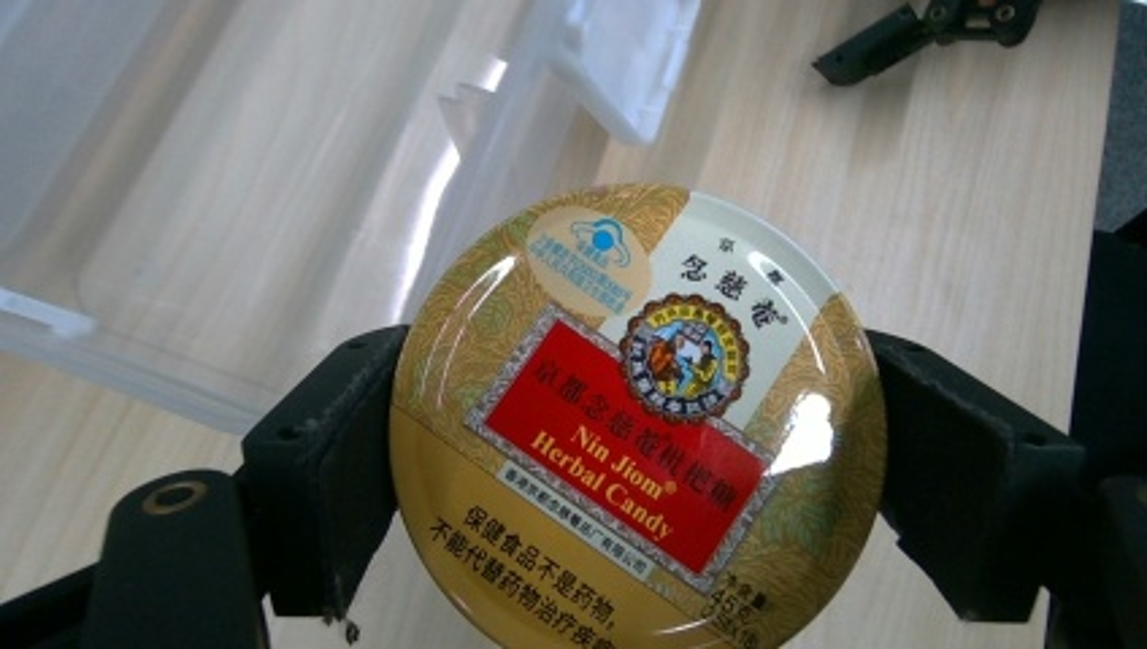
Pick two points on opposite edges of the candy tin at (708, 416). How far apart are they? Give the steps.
True span ≈ 6.7 cm
Edge pixels: (393, 416), (880, 416)
Span in pixels = 880 − 393 = 487 px
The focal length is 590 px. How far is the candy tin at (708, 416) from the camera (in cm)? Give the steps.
Distance = focal length × true span / span in pixels = 590 × 6.7 / 487 = 8.1 cm
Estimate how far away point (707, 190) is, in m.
0.257
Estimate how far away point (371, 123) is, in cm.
26.5
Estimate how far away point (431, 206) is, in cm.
25.5
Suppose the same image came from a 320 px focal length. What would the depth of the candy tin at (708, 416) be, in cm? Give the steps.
Distance = focal length × true span / span in pixels = 320 × 6.7 / 487 = 4.4 cm
